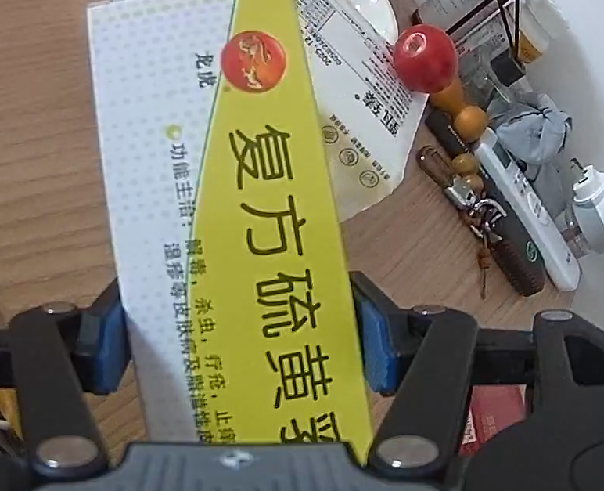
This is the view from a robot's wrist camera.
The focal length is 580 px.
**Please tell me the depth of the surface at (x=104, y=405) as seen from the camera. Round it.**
Roughly 17 cm from the viewpoint.

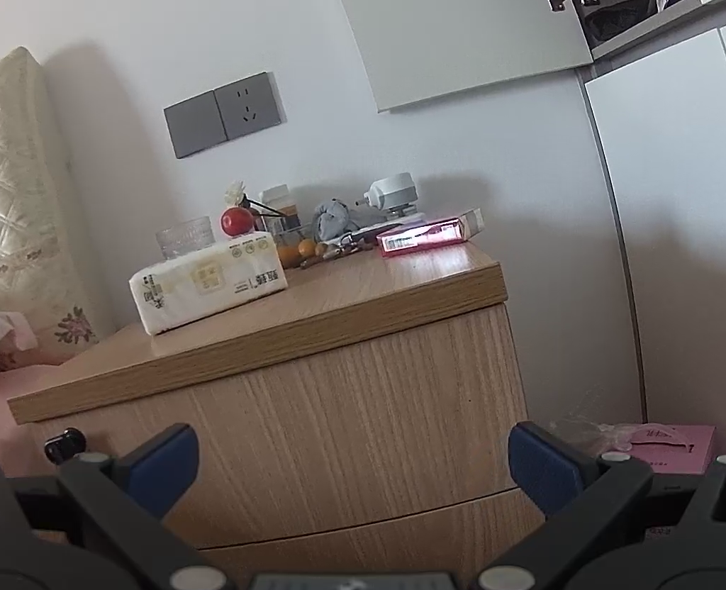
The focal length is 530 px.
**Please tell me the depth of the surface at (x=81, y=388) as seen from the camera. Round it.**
Roughly 35 cm from the viewpoint.

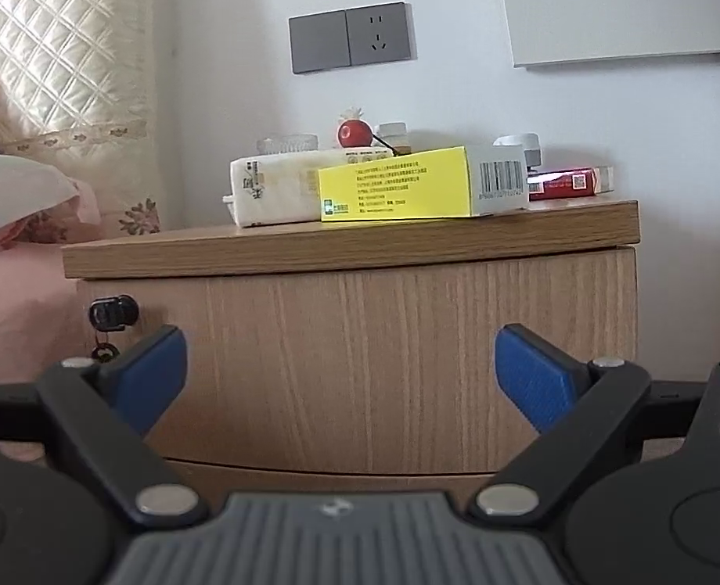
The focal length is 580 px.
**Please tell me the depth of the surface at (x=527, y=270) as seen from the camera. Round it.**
Roughly 33 cm from the viewpoint.

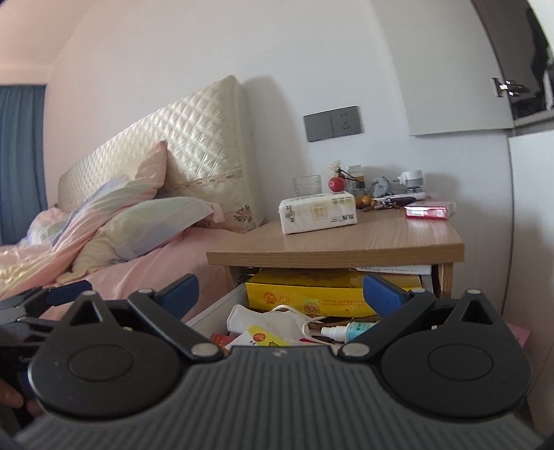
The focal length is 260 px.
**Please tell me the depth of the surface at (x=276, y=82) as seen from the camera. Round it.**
Roughly 78 cm from the viewpoint.

